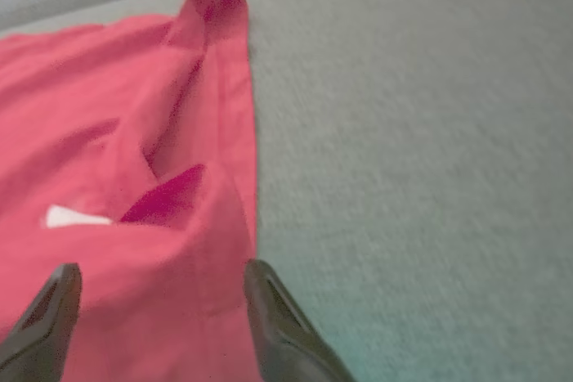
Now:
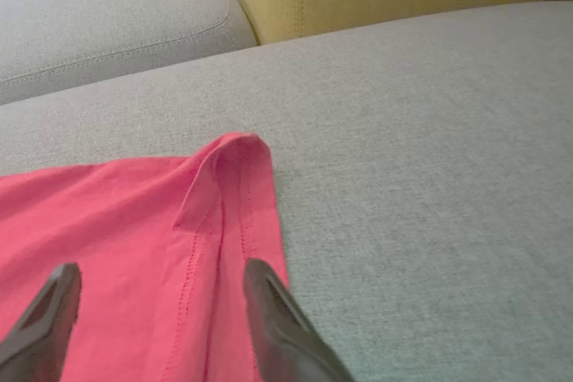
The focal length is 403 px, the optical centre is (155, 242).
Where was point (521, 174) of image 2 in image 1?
[478, 65]
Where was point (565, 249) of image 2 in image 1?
[511, 124]
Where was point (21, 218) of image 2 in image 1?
[4, 122]
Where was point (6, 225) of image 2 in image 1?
out of view
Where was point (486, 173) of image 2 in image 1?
[445, 65]
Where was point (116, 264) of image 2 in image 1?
[95, 153]
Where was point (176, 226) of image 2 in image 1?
moved
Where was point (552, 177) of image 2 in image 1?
[506, 66]
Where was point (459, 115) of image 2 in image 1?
[426, 18]
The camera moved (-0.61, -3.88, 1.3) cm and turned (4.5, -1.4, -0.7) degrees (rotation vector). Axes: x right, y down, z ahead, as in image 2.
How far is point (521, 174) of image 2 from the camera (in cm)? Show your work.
Match in image 1: (478, 65)
Lens distortion: too large to triangulate
Depth ≈ 18.2 cm
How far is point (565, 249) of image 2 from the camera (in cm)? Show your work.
Match in image 1: (511, 124)
Lens distortion: too large to triangulate
Depth ≈ 15.4 cm
